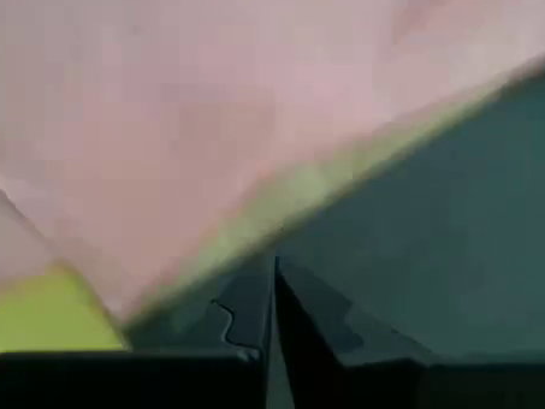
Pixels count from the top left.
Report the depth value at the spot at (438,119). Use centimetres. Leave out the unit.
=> 17.1
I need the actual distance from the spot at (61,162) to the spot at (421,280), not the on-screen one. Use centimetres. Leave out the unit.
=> 15.5
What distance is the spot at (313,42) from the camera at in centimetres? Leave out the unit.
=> 17.6
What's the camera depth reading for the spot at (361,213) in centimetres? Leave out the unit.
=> 16.2
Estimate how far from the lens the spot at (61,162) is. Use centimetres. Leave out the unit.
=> 16.0
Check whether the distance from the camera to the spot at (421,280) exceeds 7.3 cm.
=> yes
